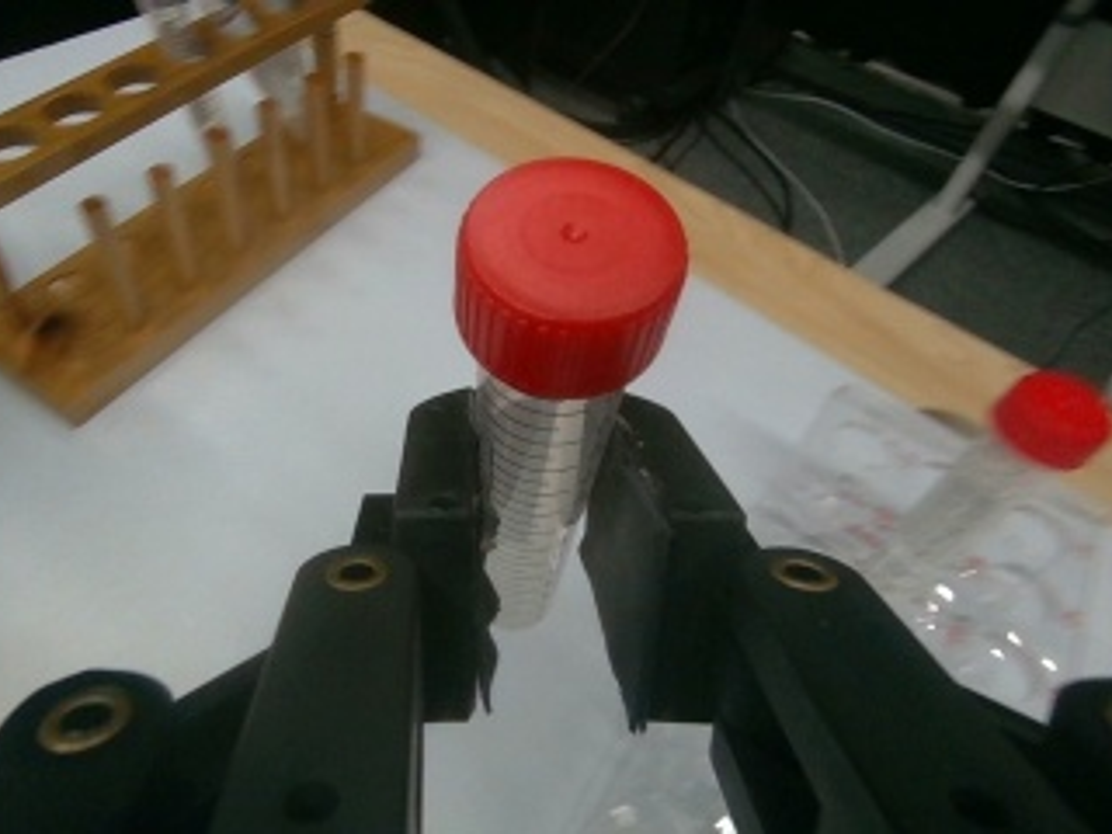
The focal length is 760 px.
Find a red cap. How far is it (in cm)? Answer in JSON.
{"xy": [571, 241], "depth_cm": 5.4}
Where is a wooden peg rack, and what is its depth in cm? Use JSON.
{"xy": [81, 328], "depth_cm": 30.8}
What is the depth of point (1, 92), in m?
0.443
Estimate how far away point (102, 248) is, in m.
0.279
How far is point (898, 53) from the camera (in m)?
1.813
